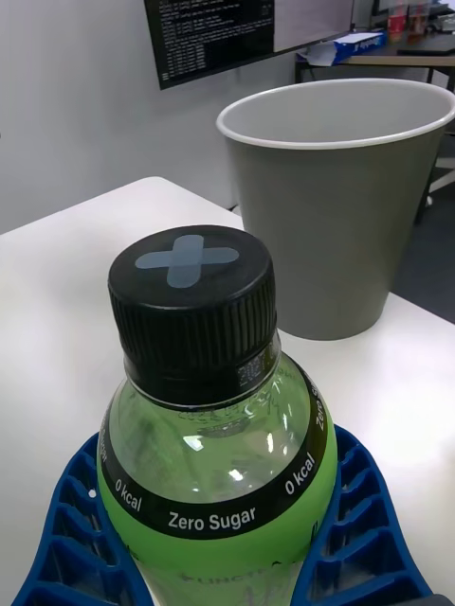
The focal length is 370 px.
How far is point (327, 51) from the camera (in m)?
1.749
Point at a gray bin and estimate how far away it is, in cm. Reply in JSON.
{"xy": [336, 192], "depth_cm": 29.4}
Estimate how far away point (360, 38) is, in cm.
174.3
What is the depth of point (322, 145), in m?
0.267
